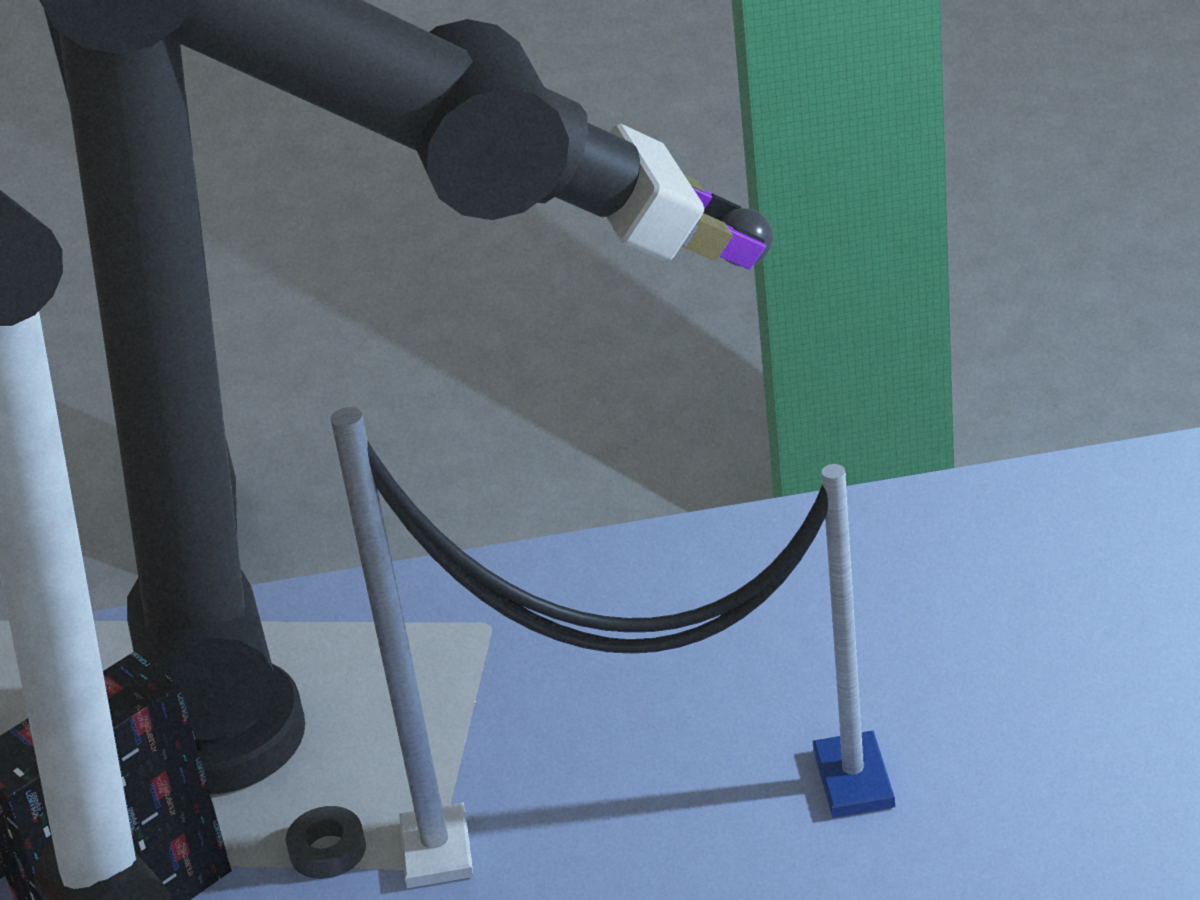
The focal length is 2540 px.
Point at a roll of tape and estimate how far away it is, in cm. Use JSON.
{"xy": [329, 856], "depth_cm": 202.1}
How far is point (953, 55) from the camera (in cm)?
462.0
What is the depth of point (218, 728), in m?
2.087
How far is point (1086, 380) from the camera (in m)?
3.800
